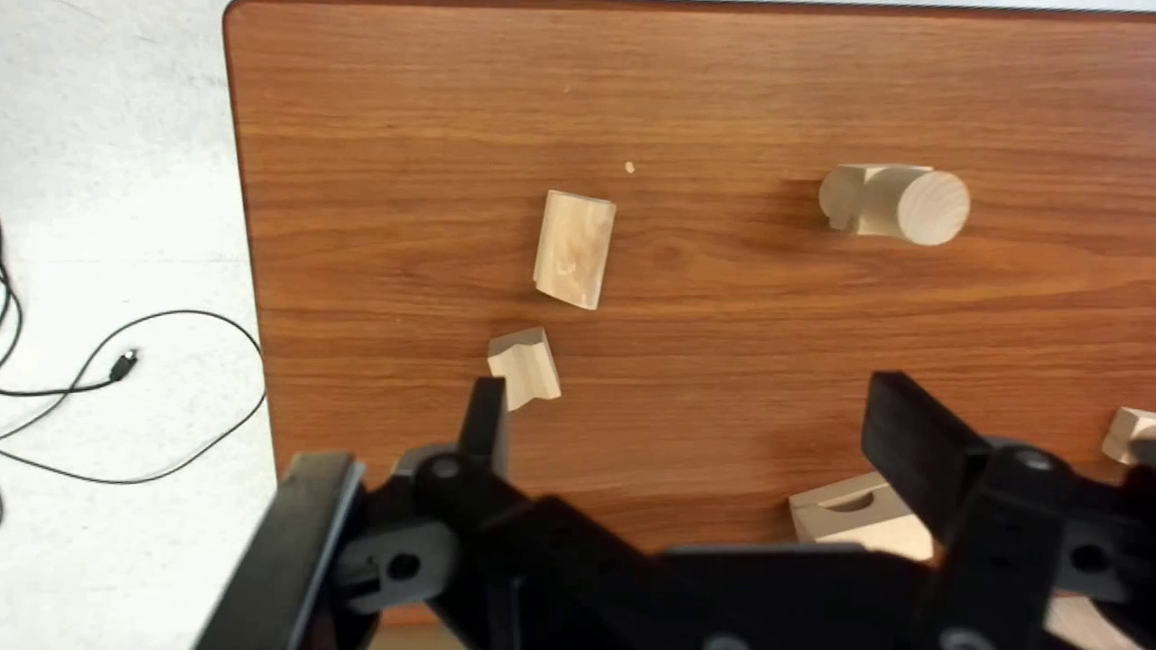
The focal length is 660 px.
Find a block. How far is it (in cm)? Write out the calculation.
Pixel: (580, 215)
Endpoints: (563, 301), (582, 196)
Span in pixels = √((582 − 563)² + (301 − 196)²) = 107 px
Physical span ≈ 4.9 cm
Distance = focal length × physical span / span in pixels = 660 × 4.9 / 107 = 30.2 cm
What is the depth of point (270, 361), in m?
0.340
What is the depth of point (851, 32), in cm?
31.5
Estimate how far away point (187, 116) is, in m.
0.977
